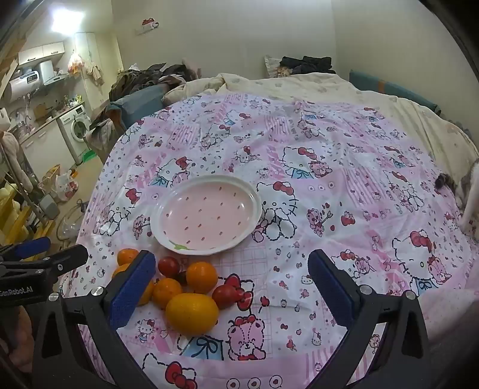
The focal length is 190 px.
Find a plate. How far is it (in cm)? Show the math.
Pixel: (208, 214)
Edge pixels: (150, 221), (261, 209)
Apparent size = √((261 - 150)² + (221 - 209)²) = 112 px
Real size ≈ 19.5 cm
Distance from the camera = focal length · real size / apparent size = 190 · 19.5 / 112 = 33.1 cm
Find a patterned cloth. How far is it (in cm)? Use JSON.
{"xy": [363, 200], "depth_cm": 29.4}
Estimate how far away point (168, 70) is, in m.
1.104
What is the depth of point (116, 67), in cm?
220.6
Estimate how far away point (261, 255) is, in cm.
25.5
